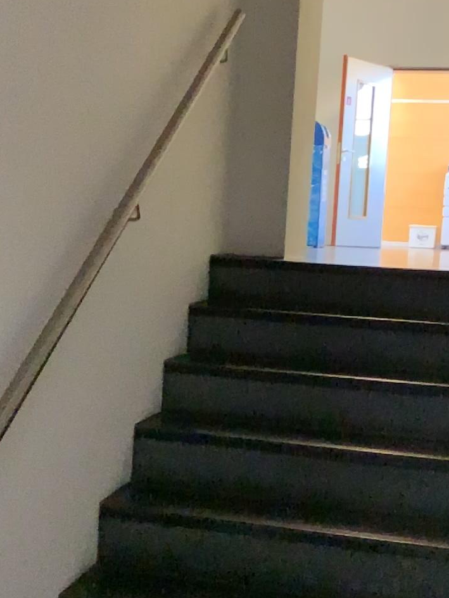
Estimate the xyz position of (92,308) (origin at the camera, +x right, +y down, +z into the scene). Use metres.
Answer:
(-0.34, 0.02, 2.57)

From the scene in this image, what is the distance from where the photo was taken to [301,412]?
3.11 metres

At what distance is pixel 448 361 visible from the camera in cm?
330

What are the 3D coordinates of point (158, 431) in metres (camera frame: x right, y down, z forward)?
(-0.20, 0.41, 3.11)

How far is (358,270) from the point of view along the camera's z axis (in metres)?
3.78

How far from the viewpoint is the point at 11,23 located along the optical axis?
203 centimetres

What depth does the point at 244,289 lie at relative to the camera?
3.64 metres

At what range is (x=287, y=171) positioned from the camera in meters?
4.18

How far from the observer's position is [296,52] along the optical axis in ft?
13.4

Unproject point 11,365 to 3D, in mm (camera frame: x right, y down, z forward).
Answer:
(-451, 141, 2134)

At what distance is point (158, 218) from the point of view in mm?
3121

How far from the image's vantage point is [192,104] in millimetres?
3395
